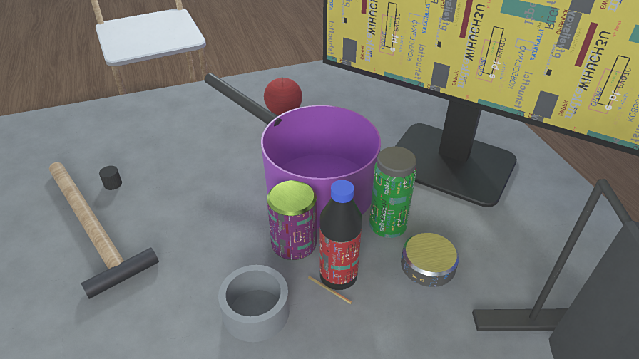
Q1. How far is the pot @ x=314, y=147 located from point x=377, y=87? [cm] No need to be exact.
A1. Straight line: 29cm.

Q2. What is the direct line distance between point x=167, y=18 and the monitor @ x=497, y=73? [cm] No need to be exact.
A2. Close to 203cm.

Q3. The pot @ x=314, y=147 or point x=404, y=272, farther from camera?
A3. It's the pot @ x=314, y=147.

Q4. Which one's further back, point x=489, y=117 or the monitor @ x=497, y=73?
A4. Point x=489, y=117 lies farther out.

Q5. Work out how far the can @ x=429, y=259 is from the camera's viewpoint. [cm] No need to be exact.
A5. Depth: 76cm.

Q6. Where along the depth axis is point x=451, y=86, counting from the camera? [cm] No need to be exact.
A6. The depth is 87cm.

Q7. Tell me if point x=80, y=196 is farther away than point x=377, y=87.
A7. no

